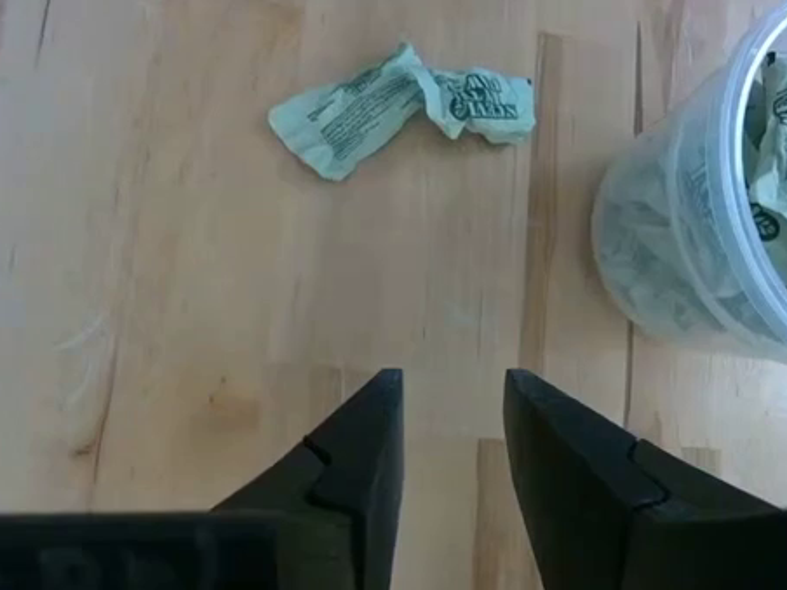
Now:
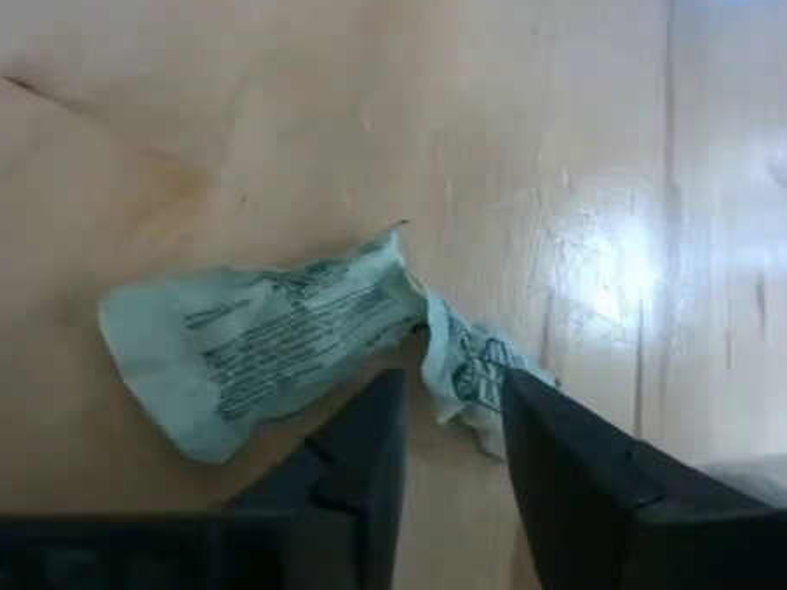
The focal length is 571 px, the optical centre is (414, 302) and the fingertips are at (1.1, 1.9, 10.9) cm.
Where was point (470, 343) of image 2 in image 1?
[455, 85]
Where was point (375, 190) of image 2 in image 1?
[396, 0]
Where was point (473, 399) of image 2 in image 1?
[468, 116]
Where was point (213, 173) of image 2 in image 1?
[302, 6]
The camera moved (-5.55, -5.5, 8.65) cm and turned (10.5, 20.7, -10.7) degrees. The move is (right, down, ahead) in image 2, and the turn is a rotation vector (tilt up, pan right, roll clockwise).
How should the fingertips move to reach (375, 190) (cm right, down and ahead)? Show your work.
Match in image 1: (396, 0)
Lens distortion: small
Corrected for the turn = (396, 0) rotated by (-10.5, -20.7, 10.7) degrees = (237, 93)
Disparity in x = 237 − 375 = -138 px
Pixels from centre = 237 − 414 = -177 px
Depth = (focal length × move right − pixels from centre × move ahead) / disparity = (571 × (-5.55) − (-177) × 8.65) / (-138) = (-3169.05 − (-1531.05)) / (-138) = -1638 / (-138) = 11.9 cm
Right of the camera = (x − centre x) × depth / focal length = (375 − 414) × 11.9 / 571 = -0.8 cm
Down from the camera = (y − centre y) × depth / focal length = (190 − 302) × 11.9 / 571 = -2.3 cm
From the fingertips = (right, down, depth) − fingertips = (-0.8, -2.3, 11.9) − (1.1, 1.9, 10.9) = (-1.9, -4.2, 1.0) cm
Would the fingertips close on that exact spot? no
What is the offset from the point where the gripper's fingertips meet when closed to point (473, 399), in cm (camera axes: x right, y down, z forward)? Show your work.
Match in image 1: (468, 116)
Lens distortion: small
Corrected for the turn = (468, 116) rotated by (-10.5, -20.7, 10.7) degrees = (285, 218)
Disparity in x = 285 − 473 = -188 px
Pixels from centre = 285 − 414 = -129 px
Depth = (focal length × move right − pixels from centre × move ahead) / disparity = (571 × (-5.55) − (-129) × 8.65) / (-188) = (-3169.05 − (-1115.85)) / (-188) = -2053.2 / (-188) = 10.9 cm
Right of the camera = (x − centre x) × depth / focal length = (473 − 414) × 10.9 / 571 = 1.1 cm
Down from the camera = (y − centre y) × depth / focal length = (399 − 302) × 10.9 / 571 = 1.9 cm
From the fingertips = (right, down, depth) − fingertips = (1.1, 1.9, 10.9) − (1.1, 1.9, 10.9) = (0.0, 0.0, 0.0) cm
Would the fingertips close on that exact spot? yes
